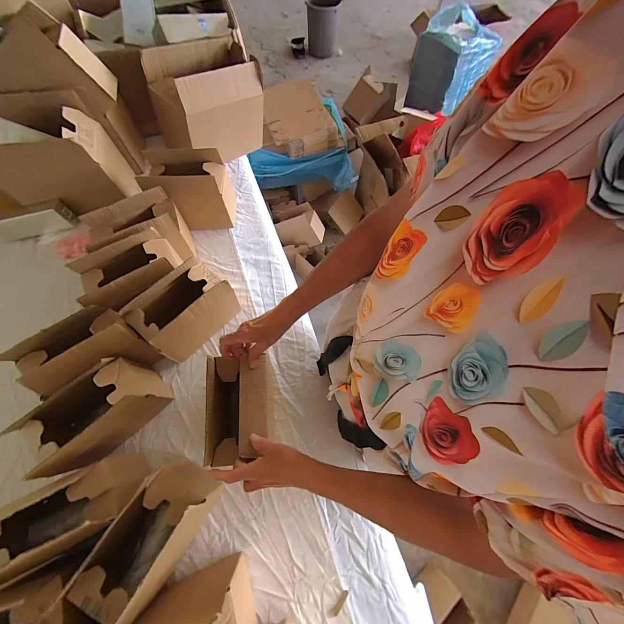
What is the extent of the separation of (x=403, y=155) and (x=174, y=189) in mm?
1183

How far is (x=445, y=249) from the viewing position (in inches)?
8.18

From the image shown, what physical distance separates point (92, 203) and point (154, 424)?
577 mm

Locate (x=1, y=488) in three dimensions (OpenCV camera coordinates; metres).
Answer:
(-0.590, 0.336, 0.521)

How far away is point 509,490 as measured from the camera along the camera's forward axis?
184 millimetres

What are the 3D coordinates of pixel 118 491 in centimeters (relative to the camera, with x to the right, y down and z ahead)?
(-30.2, 28.1, 42.9)

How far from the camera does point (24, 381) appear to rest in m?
0.451

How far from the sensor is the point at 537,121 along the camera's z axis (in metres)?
0.160

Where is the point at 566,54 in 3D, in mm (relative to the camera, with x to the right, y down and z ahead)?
(130, -131, 139)

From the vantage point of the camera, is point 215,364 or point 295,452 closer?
point 295,452

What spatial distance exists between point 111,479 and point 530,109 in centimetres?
64.5

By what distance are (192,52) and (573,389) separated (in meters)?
1.054

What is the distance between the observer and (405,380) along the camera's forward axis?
0.255m

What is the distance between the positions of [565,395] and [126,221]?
2.521 feet

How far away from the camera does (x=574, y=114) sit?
15.0cm

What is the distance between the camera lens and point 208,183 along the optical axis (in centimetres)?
61.8

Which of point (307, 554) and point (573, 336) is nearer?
point (573, 336)

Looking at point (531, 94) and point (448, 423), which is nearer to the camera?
point (531, 94)

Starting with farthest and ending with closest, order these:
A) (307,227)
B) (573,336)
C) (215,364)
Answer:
(307,227) → (215,364) → (573,336)

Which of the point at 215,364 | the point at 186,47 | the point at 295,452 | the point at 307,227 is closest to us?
the point at 295,452

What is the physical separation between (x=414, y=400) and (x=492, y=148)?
0.667 ft

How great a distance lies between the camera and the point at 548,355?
5.84 inches

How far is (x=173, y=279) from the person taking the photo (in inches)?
20.89
